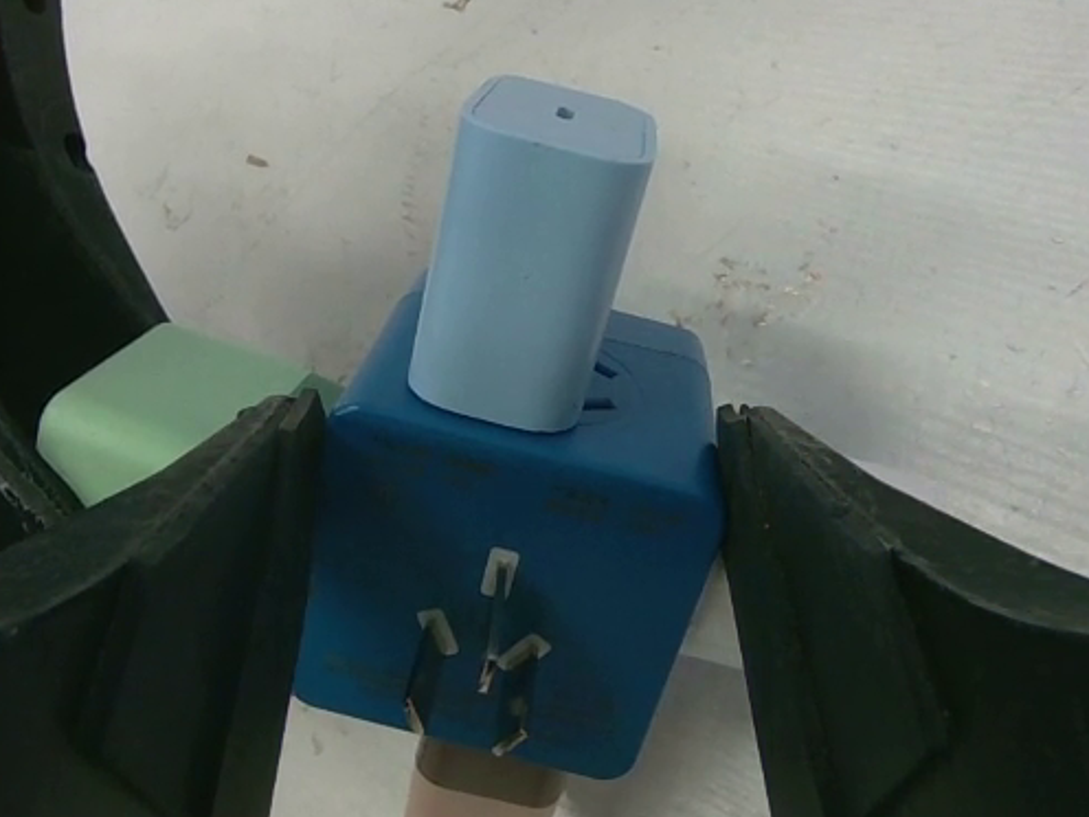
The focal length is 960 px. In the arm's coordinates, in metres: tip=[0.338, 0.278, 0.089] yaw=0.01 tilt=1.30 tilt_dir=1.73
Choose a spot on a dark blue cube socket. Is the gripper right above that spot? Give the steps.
Dark blue cube socket: at (453, 490)
Where the gripper would land: (520, 420)
Gap right in the picture: about -0.004 m
Gap up in the picture: about -0.013 m
Picture right, in the arm's axes = (cos(yaw), sin(yaw)) = (cos(0.01), sin(0.01)) = (1.000, 0.010)
Picture up, in the arm's axes = (-sin(yaw), cos(yaw)) = (-0.010, 1.000)
Move = gap right * picture right + gap up * picture up = -0.004 * (1.000, 0.010) + (-0.013) * (-0.010, 1.000) = (-0.004, -0.013) m
New position = tip + move = (0.338, 0.278) + (-0.004, -0.013) = (0.334, 0.265) m
Distance to move = sqrt((-0.004)^2 + (-0.013)^2) = 0.014 m
Lined up (within 0.02 m)? 0.014 < 0.02, so yes
